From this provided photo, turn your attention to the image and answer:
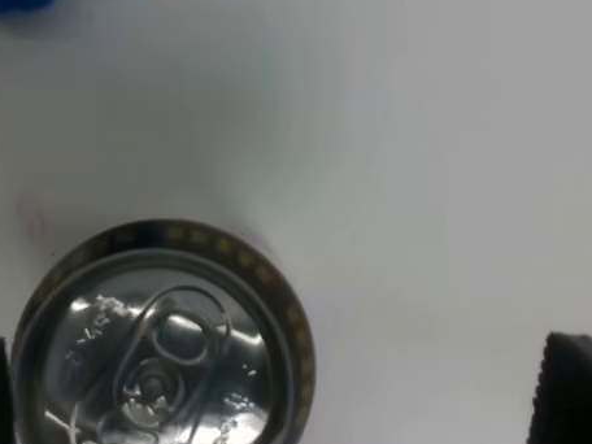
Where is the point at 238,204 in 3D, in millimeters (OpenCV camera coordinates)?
(-18, -5, 243)

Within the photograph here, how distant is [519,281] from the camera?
0.791 feet

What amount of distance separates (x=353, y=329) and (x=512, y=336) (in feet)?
0.15

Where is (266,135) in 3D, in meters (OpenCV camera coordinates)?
(-0.009, -0.027, 0.245)

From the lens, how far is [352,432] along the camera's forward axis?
235mm

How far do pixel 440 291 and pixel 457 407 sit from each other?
0.111 feet

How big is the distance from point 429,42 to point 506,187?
51 mm

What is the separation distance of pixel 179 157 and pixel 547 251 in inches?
4.56

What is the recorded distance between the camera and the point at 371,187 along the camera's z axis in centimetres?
24.3

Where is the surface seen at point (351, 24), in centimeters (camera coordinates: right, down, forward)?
(1.7, -6.3, 24.7)

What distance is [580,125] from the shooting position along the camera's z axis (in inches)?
9.71

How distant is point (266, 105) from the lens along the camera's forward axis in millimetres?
245

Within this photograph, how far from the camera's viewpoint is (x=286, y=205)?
243 mm

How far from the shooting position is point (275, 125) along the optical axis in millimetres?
245

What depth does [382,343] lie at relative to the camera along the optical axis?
0.24 metres

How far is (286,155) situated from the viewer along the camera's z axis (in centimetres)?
24.4

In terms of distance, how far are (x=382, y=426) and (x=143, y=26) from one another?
0.14m

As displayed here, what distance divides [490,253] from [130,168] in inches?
4.48
